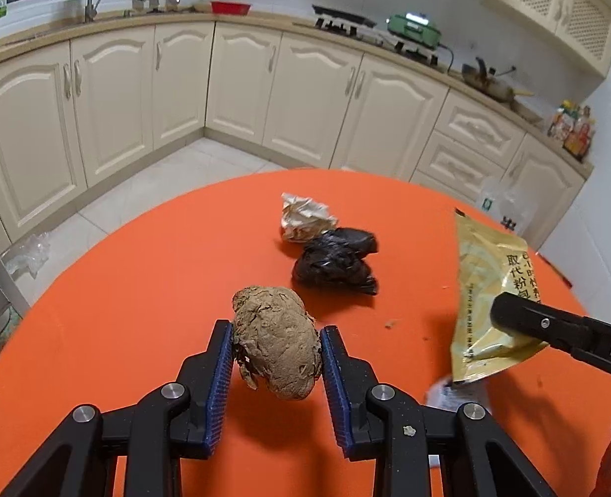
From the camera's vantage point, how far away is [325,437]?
0.143 meters

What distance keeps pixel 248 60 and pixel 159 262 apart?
139.1 centimetres

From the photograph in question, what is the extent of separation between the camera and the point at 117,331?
0.512 ft

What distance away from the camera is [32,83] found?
0.606 m

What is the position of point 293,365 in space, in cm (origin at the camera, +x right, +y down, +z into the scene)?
(-0.4, 4.4, 11.2)

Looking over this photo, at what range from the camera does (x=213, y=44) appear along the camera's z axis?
50.22 inches

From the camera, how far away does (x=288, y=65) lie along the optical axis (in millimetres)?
1210

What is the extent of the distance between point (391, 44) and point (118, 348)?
1.430 meters

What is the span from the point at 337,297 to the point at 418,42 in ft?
4.221

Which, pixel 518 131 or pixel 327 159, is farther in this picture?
pixel 327 159

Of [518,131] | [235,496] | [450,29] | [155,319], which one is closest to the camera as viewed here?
[235,496]

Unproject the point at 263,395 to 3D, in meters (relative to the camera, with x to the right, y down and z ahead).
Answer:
(-0.021, 0.077, 0.152)

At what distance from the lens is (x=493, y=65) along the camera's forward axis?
48.30 inches

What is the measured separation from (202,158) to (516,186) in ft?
4.946

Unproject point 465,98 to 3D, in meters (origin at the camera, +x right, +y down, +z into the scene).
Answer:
(0.631, -0.579, 1.004)

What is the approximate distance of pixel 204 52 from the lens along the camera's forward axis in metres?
1.291

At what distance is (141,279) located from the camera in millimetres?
187

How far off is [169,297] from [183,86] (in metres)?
1.481

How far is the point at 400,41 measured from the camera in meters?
1.071

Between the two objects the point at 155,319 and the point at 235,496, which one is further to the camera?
the point at 155,319

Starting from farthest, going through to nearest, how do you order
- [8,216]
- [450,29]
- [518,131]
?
[450,29] > [518,131] > [8,216]

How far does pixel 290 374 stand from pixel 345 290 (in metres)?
0.114

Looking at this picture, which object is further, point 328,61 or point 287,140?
point 287,140
